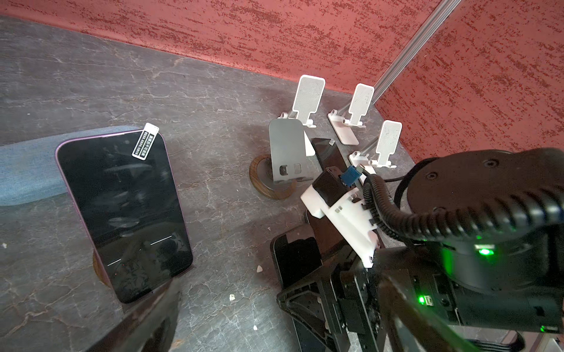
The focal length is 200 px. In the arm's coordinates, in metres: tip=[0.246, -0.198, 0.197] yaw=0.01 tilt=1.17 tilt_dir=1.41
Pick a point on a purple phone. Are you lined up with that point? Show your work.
Purple phone: at (122, 213)
Where the gripper would land if lowered straight down: (215, 322)
Offset right in the image ≈ -0.105 m
Offset up in the image ≈ 0.064 m
Image right, in the arm's axes = (cos(yaw), sin(yaw)) = (cos(0.01), sin(0.01)) = (1.000, 0.010)
Image up, in the arm's axes = (-sin(yaw), cos(yaw)) = (-0.010, 1.000)
Move = offset right * image right + offset up * image up = -0.105 * (1.000, 0.010) + 0.064 * (-0.010, 1.000) = (-0.106, 0.063) m
Target = tip + move = (0.246, -0.198) + (-0.106, 0.063) = (0.140, -0.135) m
Length of the move = sqrt((-0.106)^2 + 0.063^2) = 0.123 m
Lined up (within 0.02 m)? 0.123 >= 0.02, so no
